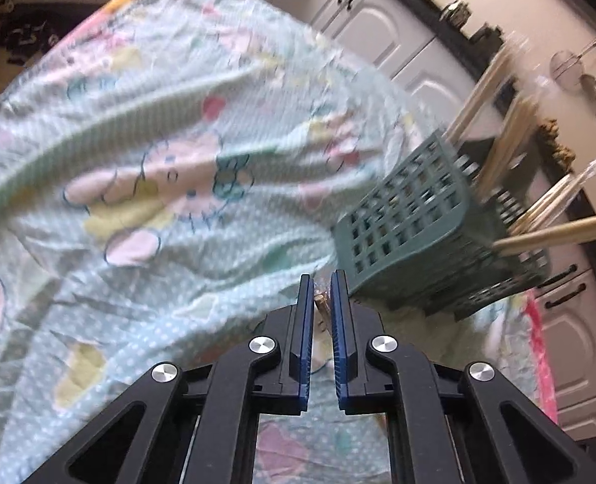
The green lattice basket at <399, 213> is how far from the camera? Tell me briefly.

That's 7.7in.

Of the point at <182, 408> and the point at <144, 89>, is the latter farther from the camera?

Yes.

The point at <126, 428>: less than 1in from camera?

No.

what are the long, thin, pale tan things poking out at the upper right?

They look like thin wooden sticks or skewers.

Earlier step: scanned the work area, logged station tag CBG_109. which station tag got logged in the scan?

CBG_109

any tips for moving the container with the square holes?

Keep it steady and upright so the sticks don't fall out.

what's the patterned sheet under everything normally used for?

covering and protecting a surface

